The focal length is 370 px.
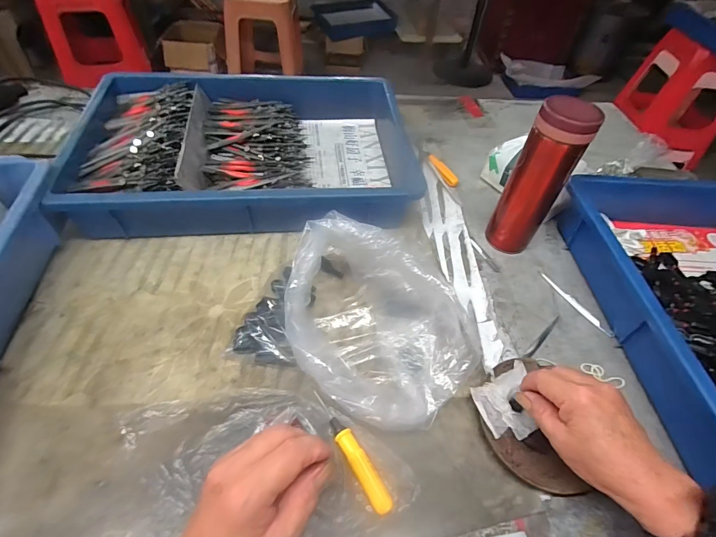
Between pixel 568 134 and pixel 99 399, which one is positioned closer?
pixel 99 399

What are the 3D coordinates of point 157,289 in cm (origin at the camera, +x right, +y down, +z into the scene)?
(-22.3, 2.3, 41.7)

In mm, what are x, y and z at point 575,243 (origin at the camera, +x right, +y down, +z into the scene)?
(283, -33, 488)

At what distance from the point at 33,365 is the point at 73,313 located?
0.059 m

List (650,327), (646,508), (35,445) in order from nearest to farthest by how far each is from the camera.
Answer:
(646,508)
(35,445)
(650,327)

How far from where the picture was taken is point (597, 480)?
26.8 centimetres

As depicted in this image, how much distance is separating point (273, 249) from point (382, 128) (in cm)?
31.7

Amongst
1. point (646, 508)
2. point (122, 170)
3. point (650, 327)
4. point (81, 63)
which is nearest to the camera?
point (646, 508)

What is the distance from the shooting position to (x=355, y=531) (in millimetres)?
288

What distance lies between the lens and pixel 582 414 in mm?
277

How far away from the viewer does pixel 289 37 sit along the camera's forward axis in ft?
5.467

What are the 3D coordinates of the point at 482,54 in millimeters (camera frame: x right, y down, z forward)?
(774, -1327, 2319)

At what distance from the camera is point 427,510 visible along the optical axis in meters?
0.297

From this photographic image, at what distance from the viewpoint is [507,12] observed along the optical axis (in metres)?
2.162

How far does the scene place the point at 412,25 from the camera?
2.029m

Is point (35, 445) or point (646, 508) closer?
point (646, 508)

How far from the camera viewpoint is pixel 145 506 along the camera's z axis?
11.22 inches

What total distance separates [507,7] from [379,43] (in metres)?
0.746

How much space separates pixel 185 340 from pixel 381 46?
244.0cm

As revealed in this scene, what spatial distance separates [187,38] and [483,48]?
5.530ft

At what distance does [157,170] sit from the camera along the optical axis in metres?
0.431

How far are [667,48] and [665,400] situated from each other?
2.012m

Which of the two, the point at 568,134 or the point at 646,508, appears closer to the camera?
the point at 646,508
